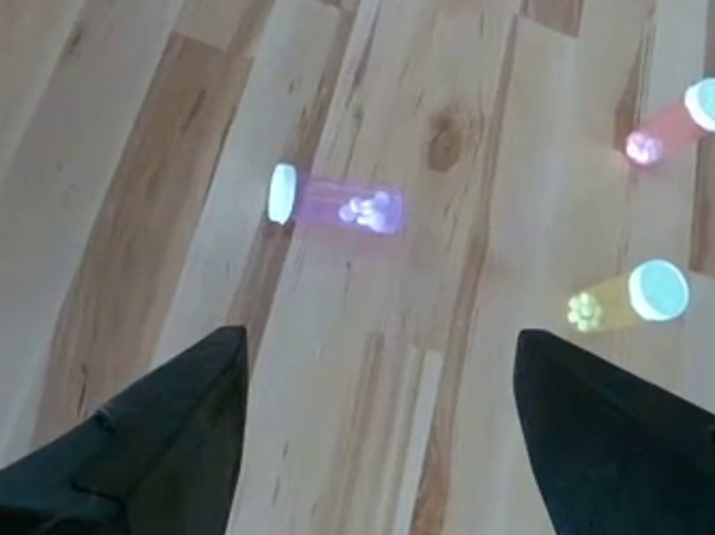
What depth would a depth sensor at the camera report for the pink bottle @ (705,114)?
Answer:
347 millimetres or so.
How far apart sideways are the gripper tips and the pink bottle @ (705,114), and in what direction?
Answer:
About 177 millimetres right, I think.
